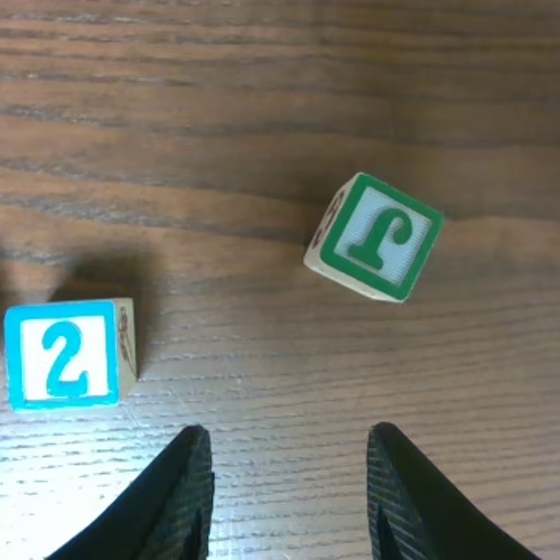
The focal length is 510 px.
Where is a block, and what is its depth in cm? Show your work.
Location: (69, 336)
Edge pixels: (67, 301), (74, 407)
Apparent size = √((74 - 67)² + (407 - 301)²) = 106 px
Real size ≈ 2.9 cm
Distance from the camera = focal length × real size / apparent size = 510 × 2.9 / 106 = 14.0 cm
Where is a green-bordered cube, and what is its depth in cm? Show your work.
Location: (377, 232)
Edge pixels: (350, 286), (398, 192)
Apparent size = √((398 - 350)² + (286 - 192)²) = 106 px
Real size ≈ 3.1 cm
Distance from the camera = focal length × real size / apparent size = 510 × 3.1 / 106 = 14.9 cm
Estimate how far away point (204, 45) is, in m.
0.175
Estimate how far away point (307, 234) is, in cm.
17.7
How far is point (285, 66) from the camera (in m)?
0.178
